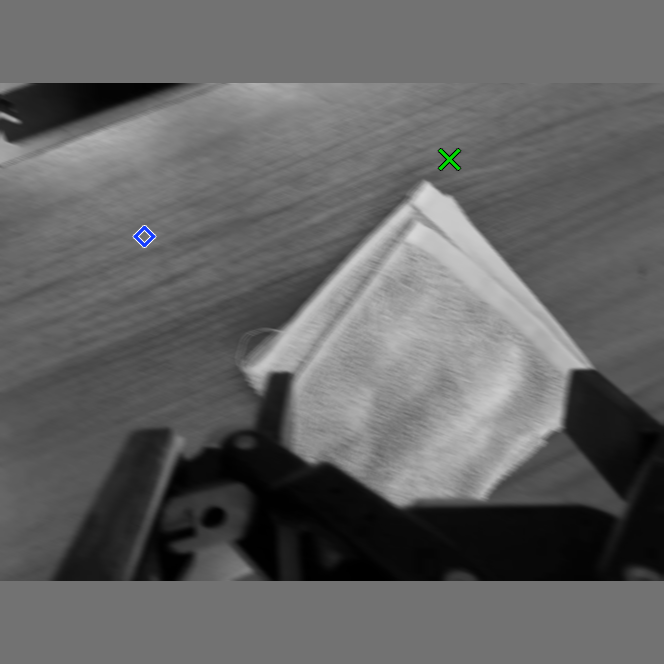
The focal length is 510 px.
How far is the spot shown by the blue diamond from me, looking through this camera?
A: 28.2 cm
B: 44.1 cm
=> A
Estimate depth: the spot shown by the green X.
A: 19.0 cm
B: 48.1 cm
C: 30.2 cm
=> C
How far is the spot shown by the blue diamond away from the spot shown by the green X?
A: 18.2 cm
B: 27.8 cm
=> A
